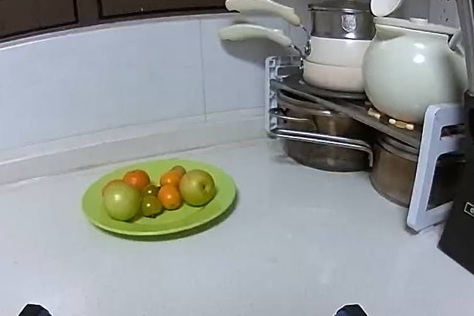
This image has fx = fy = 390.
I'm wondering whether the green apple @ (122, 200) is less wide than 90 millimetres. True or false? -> True.
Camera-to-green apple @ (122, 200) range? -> It's 483 millimetres away.
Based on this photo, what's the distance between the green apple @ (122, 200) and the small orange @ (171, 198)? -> Roughly 68 millimetres.
